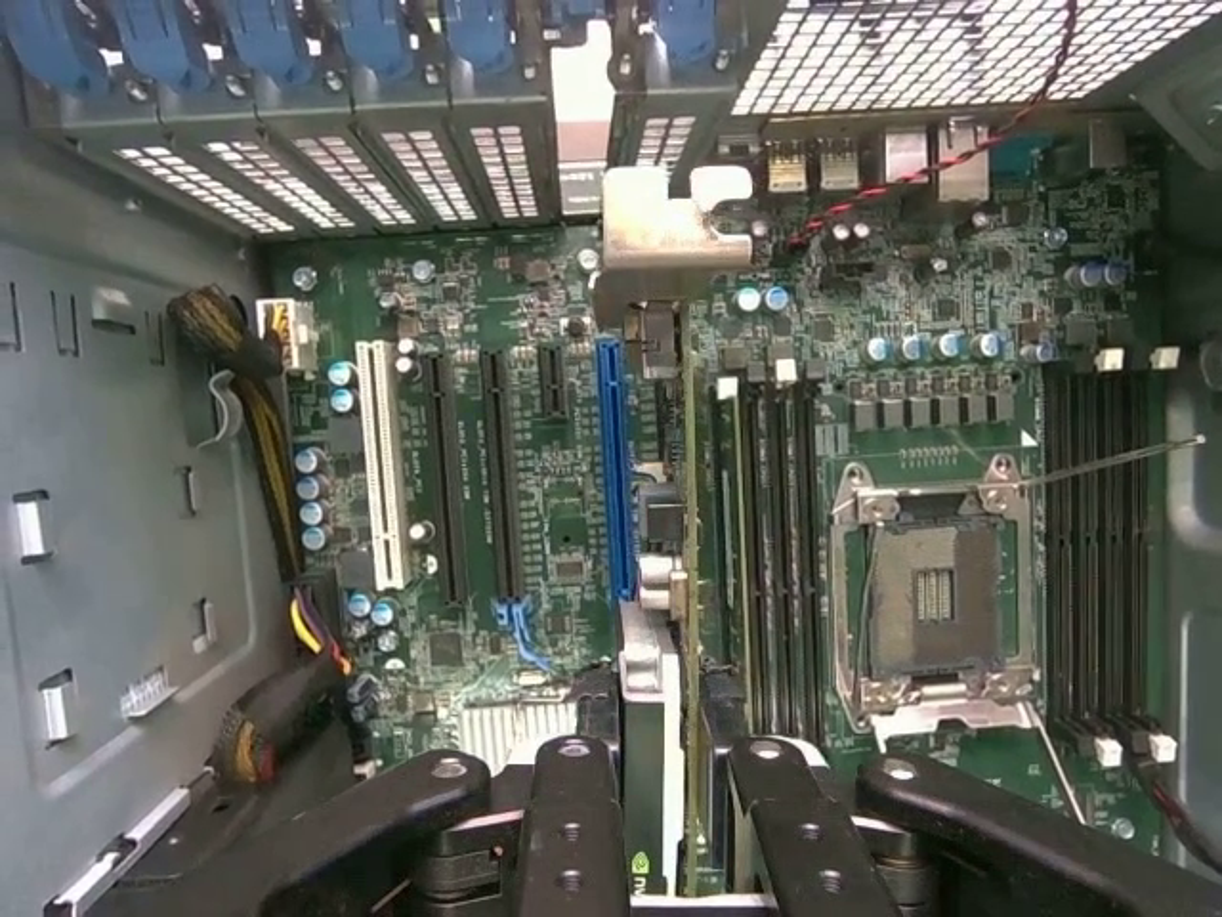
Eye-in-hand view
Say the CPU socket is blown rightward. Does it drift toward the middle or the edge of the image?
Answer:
The edge.
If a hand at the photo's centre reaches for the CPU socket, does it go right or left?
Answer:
Right.
